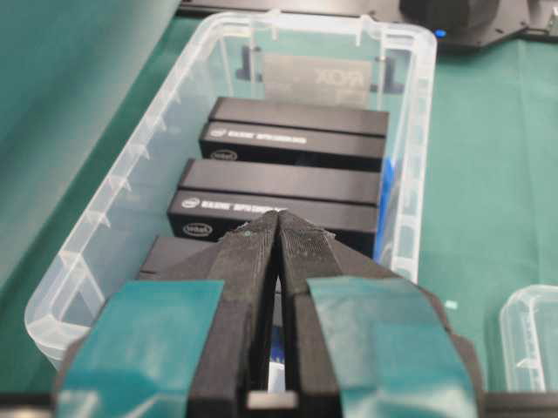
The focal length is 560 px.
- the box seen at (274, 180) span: 13.5 cm
